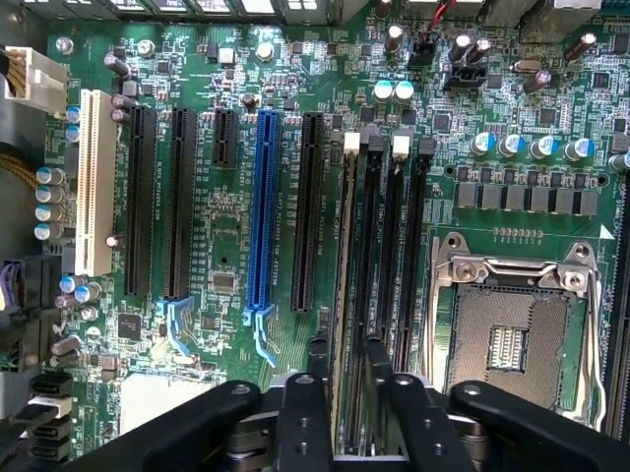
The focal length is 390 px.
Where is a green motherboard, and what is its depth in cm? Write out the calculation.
Pixel: (221, 210)
Endpoints: (142, 240), (620, 218)
Size in pixels = √((620 - 142)² + (240 - 218)²) = 479 px
Real size ≈ 22.1 cm
Distance = focal length · real size / size in pixels = 390 · 22.1 / 479 = 18.0 cm
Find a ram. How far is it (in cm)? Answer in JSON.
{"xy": [346, 256], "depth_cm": 17.9}
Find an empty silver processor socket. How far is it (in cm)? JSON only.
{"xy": [512, 329], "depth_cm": 17.6}
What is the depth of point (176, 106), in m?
0.186
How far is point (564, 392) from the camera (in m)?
0.175
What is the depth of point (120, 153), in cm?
18.9
